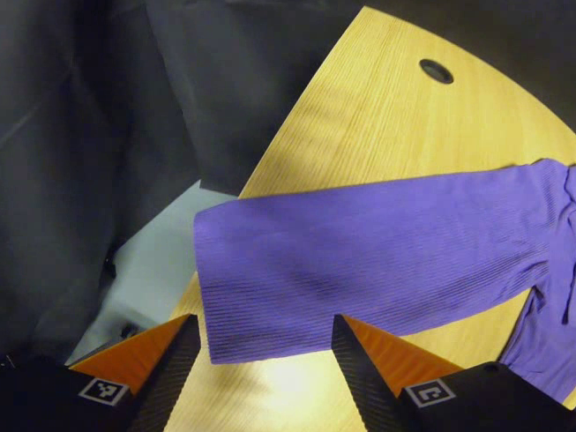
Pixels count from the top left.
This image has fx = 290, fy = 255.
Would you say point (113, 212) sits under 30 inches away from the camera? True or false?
True
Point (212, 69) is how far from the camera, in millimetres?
~519 millimetres
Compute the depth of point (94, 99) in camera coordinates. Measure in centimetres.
~37.2 centimetres
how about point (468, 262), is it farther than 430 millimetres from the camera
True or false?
False
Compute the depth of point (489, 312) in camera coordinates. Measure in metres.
~0.214 metres
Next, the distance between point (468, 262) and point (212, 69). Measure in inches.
~23.8 inches
